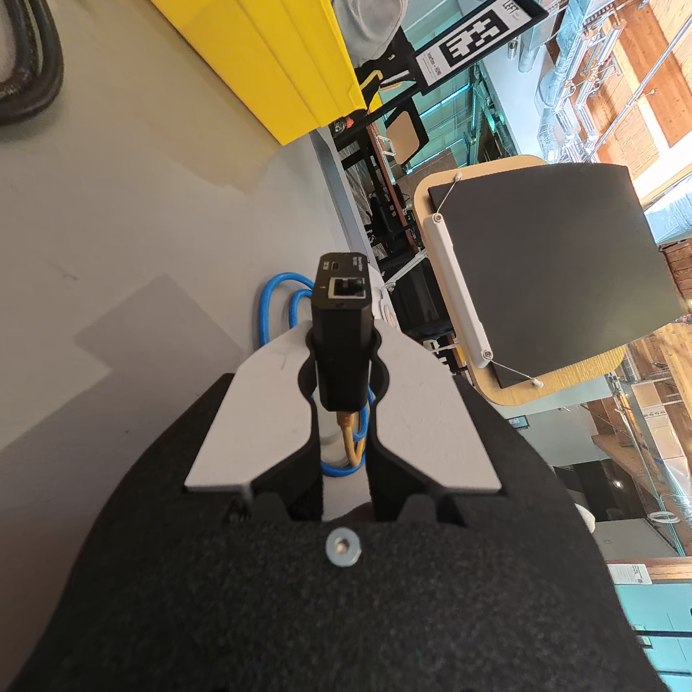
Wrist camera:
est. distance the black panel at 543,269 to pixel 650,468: 6.669m
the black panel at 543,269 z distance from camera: 0.410m
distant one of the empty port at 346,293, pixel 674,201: pixel 674,201
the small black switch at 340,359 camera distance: 0.108m
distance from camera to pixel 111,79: 0.149m
